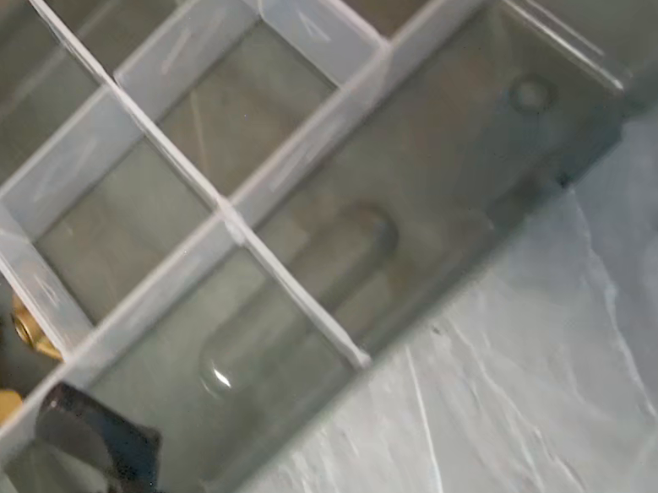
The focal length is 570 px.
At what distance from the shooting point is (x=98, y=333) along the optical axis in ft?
0.59

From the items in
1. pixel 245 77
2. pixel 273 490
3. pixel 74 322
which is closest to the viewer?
pixel 74 322

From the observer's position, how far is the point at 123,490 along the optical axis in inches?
3.31

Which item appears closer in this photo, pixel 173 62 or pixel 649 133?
pixel 173 62

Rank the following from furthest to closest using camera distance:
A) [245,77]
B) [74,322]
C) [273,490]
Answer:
[245,77]
[273,490]
[74,322]

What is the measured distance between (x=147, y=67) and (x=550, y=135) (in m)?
0.16

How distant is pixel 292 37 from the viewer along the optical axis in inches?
9.98

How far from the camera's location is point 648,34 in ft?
0.78

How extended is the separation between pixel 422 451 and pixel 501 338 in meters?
0.05

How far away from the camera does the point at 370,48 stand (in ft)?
0.68

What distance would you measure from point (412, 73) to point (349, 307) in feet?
0.32

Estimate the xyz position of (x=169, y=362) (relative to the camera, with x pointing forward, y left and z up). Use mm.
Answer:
(236, 67, -46)

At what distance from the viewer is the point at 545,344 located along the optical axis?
0.825 feet

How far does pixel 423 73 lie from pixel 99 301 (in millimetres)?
165

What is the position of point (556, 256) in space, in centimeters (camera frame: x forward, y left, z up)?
(25.7, -7.8, -0.2)

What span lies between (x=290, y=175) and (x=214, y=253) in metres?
0.04

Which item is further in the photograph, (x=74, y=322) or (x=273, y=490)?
(x=273, y=490)

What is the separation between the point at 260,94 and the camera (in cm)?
25.6

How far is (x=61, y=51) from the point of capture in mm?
247

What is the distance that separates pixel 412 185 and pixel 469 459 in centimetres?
9.7

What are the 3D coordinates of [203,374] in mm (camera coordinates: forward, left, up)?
(237, 52, -50)

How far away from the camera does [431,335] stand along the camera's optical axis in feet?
0.81

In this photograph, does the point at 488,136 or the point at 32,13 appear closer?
the point at 32,13
